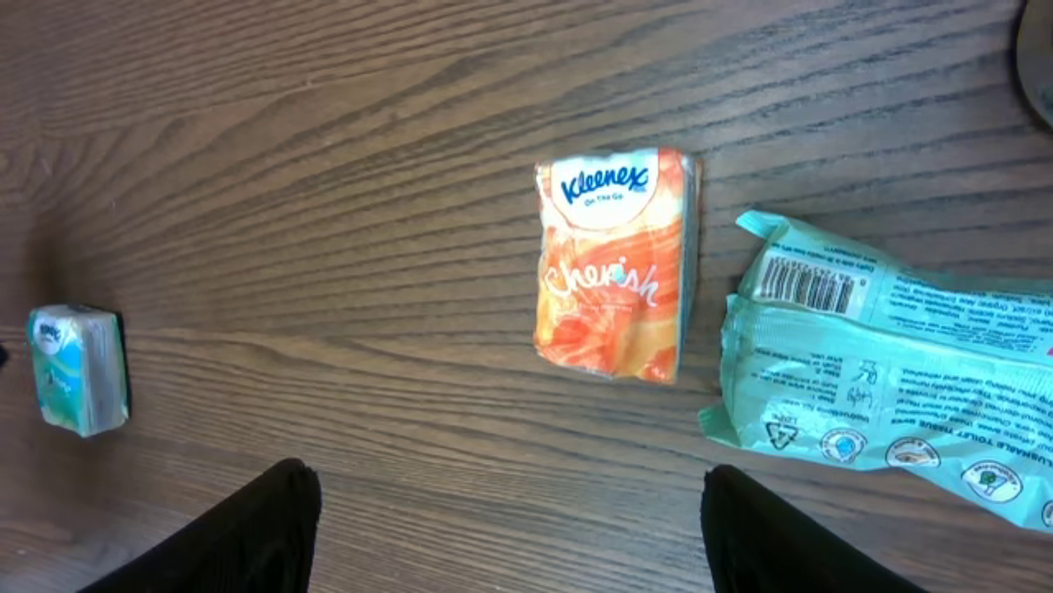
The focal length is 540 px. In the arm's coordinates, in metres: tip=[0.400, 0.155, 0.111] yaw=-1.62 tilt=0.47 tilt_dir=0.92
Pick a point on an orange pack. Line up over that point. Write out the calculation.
Orange pack: pixel (612, 270)
Spot straight below the gripper: (629, 355)
Gap right in the image: about -0.006 m
Gap up in the image: about 0.028 m
Image right, in the arm's axes = (cos(yaw), sin(yaw)) = (cos(-1.62), sin(-1.62)) = (-0.049, -0.999)
Image up, in the arm's axes = (-sin(yaw), cos(yaw)) = (0.999, -0.049)
Move = gap right * image right + gap up * image up = -0.006 * (-0.049, -0.999) + 0.028 * (0.999, -0.049) = (0.028, 0.005) m
Goal = tip + move = (0.400, 0.155) + (0.028, 0.005) = (0.428, 0.160) m
Distance to move = sqrt(0.028^2 + 0.005^2) = 0.028 m
Lined up already (within 0.02 m)? 0.028 >= 0.02, so no
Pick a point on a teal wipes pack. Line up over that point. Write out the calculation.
Teal wipes pack: pixel (897, 387)
Spot straight below the gripper: (629, 355)
Gap right in the image: about 0.077 m
Gap up in the image: about -0.002 m
Image right, in the arm's axes = (cos(yaw), sin(yaw)) = (cos(-1.62), sin(-1.62)) = (-0.049, -0.999)
Image up, in the arm's axes = (-sin(yaw), cos(yaw)) = (0.999, -0.049)
Move = gap right * image right + gap up * image up = 0.077 * (-0.049, -0.999) + (-0.002) * (0.999, -0.049) = (-0.006, -0.077) m
Goal = tip + move = (0.400, 0.155) + (-0.006, -0.077) = (0.394, 0.078) m
Distance to move = sqrt((-0.006)^2 + (-0.077)^2) = 0.077 m
Lined up already (within 0.02 m)? 0.077 >= 0.02, so no
